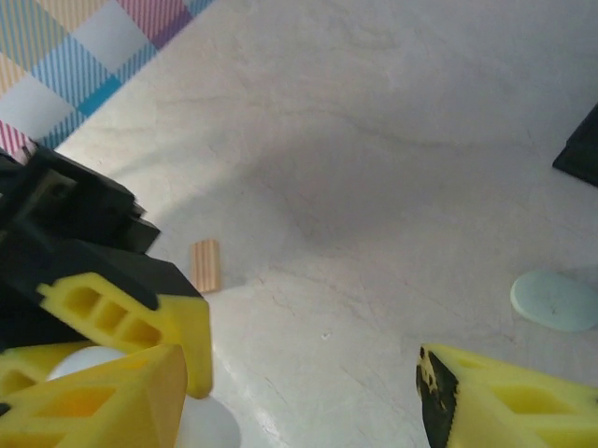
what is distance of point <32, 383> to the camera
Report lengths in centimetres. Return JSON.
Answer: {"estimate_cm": 12.4}
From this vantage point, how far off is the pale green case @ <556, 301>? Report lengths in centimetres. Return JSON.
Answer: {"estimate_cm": 28.4}
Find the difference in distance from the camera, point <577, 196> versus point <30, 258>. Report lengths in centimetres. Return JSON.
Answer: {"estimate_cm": 20.6}
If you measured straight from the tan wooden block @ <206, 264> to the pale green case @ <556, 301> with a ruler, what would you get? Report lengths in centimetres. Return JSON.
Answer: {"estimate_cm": 32.8}
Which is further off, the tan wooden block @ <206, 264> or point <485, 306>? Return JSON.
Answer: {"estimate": "tan wooden block @ <206, 264>"}
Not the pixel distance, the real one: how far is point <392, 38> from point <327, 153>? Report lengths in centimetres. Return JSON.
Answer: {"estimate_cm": 17.6}
